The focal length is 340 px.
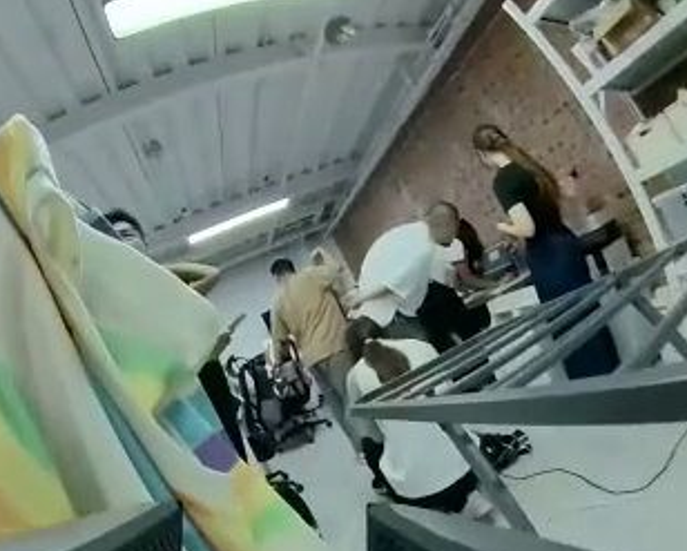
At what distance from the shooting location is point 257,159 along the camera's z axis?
10.962 ft

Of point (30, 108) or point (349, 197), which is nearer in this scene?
point (30, 108)

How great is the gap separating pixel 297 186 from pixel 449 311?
2.581 meters

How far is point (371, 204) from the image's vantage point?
4.443m

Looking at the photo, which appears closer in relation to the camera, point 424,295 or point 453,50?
point 424,295

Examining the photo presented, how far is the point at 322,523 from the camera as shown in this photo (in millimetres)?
1524

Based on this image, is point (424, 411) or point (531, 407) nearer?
point (531, 407)

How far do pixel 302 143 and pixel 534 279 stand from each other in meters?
2.688

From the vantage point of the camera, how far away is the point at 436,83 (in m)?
2.817

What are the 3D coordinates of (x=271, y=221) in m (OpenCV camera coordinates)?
(-0.969, -0.750, 4.559)

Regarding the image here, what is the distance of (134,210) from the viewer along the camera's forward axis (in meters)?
2.881

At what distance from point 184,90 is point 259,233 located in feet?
9.078

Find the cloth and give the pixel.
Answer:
(10,416)

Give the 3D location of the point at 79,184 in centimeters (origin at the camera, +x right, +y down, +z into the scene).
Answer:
(-200.0, -81.1, 213.1)

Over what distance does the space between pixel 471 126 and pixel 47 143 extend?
2.999 m

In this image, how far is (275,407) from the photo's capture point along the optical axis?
217.3 cm

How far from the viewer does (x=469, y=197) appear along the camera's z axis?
3034mm

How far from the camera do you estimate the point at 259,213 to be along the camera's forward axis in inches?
140.95
